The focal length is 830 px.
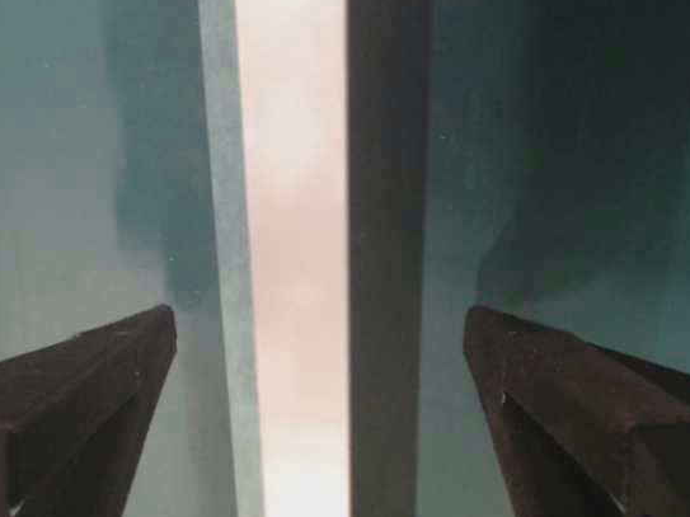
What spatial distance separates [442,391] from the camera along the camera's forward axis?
0.185 meters

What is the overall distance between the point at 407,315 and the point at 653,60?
7.0cm

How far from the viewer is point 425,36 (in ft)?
0.518

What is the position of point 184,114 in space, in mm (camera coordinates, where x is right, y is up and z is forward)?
(-32, 29, 166)

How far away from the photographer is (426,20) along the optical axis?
157 mm

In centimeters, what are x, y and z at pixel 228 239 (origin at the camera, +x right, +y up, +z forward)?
(-2.5, 0.4, 17.6)

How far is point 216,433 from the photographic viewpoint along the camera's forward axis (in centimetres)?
19.3

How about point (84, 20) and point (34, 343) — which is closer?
point (84, 20)

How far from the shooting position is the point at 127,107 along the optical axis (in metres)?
0.165

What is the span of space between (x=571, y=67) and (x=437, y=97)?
0.026 meters

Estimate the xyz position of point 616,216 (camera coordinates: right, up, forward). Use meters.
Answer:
(0.056, 0.009, 0.172)

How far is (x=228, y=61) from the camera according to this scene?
0.534 feet

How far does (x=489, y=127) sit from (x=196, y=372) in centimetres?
8.4

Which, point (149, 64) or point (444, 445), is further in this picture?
point (444, 445)

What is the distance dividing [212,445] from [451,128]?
0.092 m

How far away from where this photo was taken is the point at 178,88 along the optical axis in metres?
0.164

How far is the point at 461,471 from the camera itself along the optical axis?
19.3cm

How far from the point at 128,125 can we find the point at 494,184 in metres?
0.075

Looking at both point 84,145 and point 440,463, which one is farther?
point 440,463

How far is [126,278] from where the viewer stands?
0.178m

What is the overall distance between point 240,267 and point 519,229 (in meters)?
0.059
